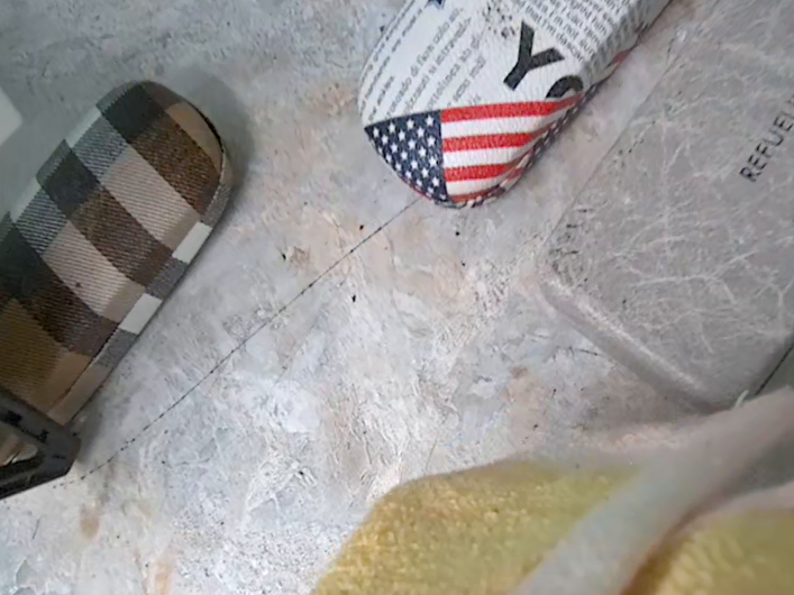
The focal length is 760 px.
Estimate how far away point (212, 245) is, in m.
0.301
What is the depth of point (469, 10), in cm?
23.7
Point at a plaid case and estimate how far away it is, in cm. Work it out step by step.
Position in the image: (89, 244)
Edge pixels: (25, 196), (165, 298)
Size in the image = √((165 − 25)² + (298 − 196)²) = 173 px
Physical size ≈ 6.2 cm
Distance from the camera = focal length × physical size ÷ size in the image = 760 × 6.2 ÷ 173 = 27.2 cm
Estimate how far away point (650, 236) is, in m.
0.205
